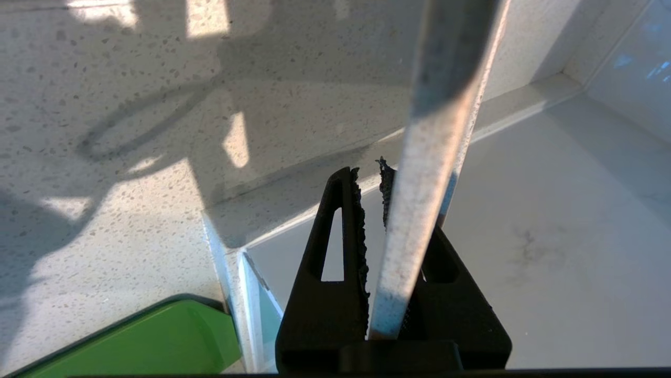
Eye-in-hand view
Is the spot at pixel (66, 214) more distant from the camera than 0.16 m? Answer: Yes
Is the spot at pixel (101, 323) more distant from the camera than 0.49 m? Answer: No
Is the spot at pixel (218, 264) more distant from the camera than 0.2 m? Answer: Yes
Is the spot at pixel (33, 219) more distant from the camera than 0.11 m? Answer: Yes
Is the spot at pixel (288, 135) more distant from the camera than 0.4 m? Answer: No
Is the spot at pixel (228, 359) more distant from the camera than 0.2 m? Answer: Yes
